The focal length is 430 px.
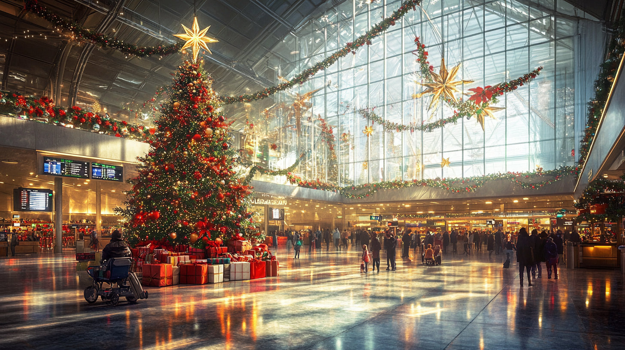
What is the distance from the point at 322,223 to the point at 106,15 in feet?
71.9

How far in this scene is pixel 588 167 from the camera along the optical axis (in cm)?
1599

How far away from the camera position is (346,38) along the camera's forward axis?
34.6m

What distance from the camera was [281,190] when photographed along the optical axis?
28.4 meters

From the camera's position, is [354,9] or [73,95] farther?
[354,9]

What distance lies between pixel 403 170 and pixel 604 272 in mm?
18086

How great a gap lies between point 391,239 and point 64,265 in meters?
11.4

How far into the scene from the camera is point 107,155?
1750cm

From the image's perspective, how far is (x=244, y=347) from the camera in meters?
4.97

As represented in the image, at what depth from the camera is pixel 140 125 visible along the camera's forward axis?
19.1m

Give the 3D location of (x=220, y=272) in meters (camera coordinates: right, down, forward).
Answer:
(-2.43, 2.59, 11.51)

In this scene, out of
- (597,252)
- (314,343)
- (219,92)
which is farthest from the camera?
(219,92)

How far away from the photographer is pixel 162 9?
982 inches

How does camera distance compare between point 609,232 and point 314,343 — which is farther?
point 609,232

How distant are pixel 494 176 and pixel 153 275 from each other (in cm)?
2258

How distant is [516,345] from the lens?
5105 millimetres

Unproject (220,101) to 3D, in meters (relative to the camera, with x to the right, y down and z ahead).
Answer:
(-3.37, -2.71, 15.88)

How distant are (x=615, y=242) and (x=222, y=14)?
24140 millimetres

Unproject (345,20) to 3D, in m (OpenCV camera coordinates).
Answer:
(2.65, -12.33, 34.56)

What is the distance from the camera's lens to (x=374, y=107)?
110ft

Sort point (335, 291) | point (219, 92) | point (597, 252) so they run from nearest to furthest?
point (335, 291) → point (597, 252) → point (219, 92)

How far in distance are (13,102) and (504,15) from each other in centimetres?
2794

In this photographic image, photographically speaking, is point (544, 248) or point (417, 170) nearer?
point (544, 248)
